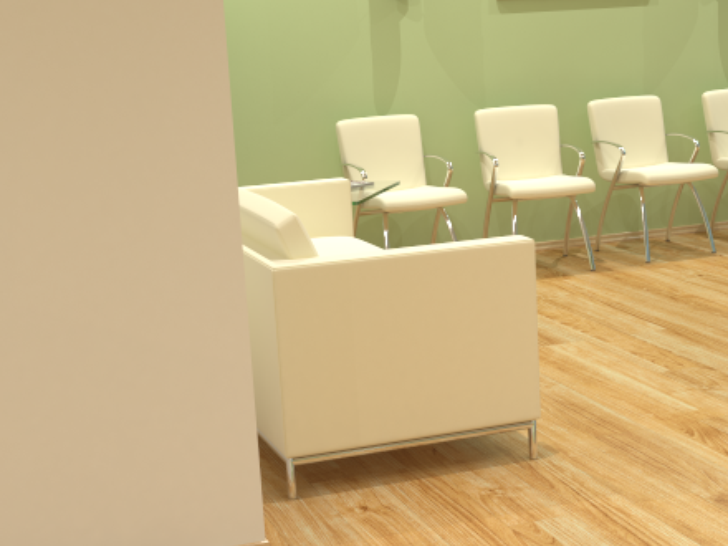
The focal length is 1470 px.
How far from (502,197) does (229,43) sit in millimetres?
1715

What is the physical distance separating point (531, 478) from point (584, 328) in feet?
6.98

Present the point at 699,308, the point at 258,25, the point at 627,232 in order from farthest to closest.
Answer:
the point at 627,232 > the point at 258,25 > the point at 699,308

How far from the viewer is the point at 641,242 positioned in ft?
29.0

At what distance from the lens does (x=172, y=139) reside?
3.86m

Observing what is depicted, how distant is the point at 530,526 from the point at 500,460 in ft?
2.08

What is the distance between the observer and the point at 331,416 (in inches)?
180

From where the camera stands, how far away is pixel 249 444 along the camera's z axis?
159 inches

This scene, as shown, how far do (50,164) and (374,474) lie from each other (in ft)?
5.28

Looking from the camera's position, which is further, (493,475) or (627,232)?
(627,232)

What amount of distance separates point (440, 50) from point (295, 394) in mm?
4247

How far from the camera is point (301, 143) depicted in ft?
27.0

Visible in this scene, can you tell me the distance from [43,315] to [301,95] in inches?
178

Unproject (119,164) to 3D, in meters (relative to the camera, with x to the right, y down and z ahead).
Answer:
(-0.63, -0.28, 3.83)

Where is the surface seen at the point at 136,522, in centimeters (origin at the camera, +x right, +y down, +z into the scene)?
(-62, 68, 399)

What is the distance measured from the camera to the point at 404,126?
324 inches

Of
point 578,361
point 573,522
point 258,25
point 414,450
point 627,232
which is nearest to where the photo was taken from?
point 573,522

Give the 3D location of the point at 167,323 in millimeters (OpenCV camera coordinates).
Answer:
(-520, 135, 3928)

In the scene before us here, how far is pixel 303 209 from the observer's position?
6489 mm

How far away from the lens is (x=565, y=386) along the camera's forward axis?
571 centimetres

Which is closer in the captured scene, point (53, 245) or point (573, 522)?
point (53, 245)

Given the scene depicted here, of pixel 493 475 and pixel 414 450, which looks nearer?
pixel 493 475

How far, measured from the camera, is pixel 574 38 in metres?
8.63
